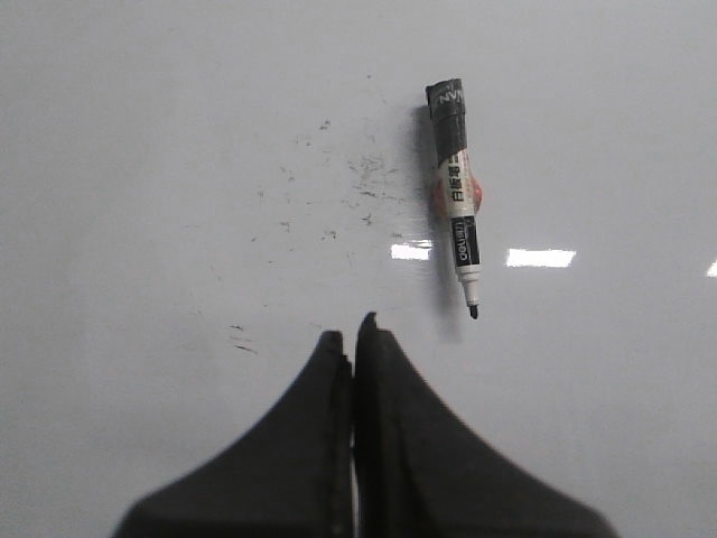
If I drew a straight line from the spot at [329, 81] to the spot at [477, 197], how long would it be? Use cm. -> about 11.7 cm
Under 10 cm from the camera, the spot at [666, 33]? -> no
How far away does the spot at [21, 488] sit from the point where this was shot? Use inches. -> about 13.5 in
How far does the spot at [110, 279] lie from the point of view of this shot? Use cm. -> about 34.0 cm
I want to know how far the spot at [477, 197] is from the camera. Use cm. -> about 33.1 cm
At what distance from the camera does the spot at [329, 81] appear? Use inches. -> about 13.6 in
